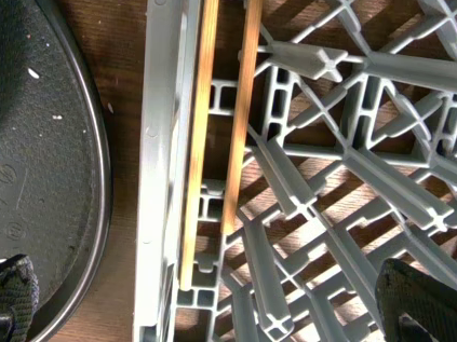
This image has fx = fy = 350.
Does the right half of the photo contain less or more of the round black tray located at (13, 197) than the left half?
(A) more (B) less
Answer: B
In standard image coordinates, is the x value of the round black tray located at (13, 197) less than half the image width?
(A) yes (B) no
Answer: A
